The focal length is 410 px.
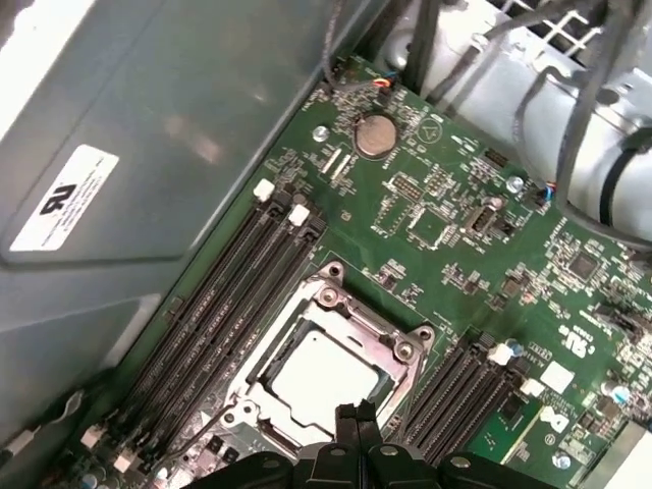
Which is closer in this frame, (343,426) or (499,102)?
(343,426)

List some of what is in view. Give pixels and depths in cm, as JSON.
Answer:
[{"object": "motherboard", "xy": [448, 246], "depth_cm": 20.3}, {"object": "cpu", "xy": [321, 372], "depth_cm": 19.8}, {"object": "cover", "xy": [392, 341], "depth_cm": 20.1}]

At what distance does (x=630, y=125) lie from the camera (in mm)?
208

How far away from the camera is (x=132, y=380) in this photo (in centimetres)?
21.0

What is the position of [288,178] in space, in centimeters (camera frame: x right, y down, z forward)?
(-1.8, -3.6, 20.6)

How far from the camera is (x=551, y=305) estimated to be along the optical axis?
7.91 inches

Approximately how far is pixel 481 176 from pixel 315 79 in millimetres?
96

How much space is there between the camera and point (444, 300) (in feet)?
0.67

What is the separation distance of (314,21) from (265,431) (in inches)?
7.43

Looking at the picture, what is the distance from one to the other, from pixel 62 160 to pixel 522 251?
19.4 centimetres

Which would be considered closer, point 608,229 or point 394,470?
point 394,470

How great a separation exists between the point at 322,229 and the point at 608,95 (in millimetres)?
164

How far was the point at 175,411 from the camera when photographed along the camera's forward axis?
20.9cm

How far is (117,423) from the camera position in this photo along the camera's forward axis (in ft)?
0.67

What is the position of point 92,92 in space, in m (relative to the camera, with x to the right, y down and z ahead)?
(-0.049, -0.033, 0.084)

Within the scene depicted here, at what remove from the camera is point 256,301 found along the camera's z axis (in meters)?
0.20

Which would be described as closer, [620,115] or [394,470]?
[394,470]

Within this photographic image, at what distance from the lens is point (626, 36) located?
0.414 ft
